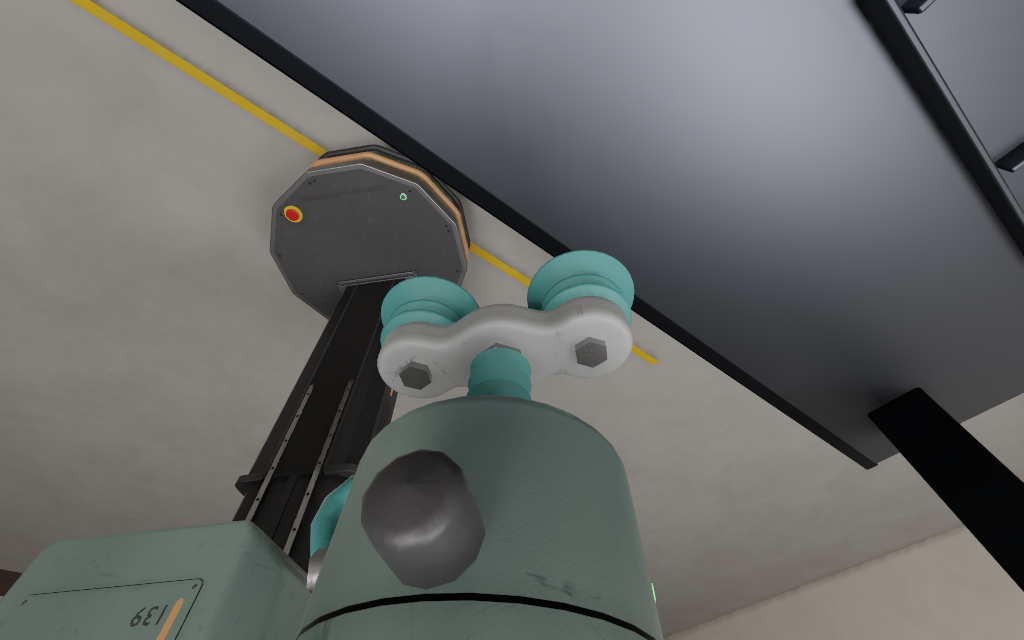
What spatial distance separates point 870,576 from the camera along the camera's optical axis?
3.155 m

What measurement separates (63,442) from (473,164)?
2.832 metres

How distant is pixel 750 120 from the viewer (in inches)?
17.60

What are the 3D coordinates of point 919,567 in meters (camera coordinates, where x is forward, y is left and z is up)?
(2.971, -2.881, -1.750)

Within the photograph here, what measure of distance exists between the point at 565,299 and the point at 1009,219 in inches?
28.20

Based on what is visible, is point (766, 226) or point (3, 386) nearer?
point (766, 226)

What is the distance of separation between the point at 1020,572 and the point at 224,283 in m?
2.051

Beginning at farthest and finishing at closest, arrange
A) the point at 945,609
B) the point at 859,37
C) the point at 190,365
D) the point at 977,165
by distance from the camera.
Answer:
the point at 945,609
the point at 190,365
the point at 977,165
the point at 859,37

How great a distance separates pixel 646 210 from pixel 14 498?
3690mm

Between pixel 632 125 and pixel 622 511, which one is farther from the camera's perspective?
pixel 632 125

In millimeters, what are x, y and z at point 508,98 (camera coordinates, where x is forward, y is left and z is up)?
(428, 4, 225)

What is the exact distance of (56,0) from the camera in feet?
3.447

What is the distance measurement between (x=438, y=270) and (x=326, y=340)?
377 millimetres

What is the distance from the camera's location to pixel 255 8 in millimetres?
378

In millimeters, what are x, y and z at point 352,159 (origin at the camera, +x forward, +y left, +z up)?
(1136, 431, 434)

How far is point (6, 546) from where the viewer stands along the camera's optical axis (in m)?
2.700

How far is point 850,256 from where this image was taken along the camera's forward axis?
0.553 meters

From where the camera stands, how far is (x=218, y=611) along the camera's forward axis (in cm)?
40.2

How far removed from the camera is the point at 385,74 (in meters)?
0.412

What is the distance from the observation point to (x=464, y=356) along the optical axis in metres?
0.113

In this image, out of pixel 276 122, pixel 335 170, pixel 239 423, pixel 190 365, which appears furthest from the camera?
pixel 239 423

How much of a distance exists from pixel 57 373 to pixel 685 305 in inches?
99.48
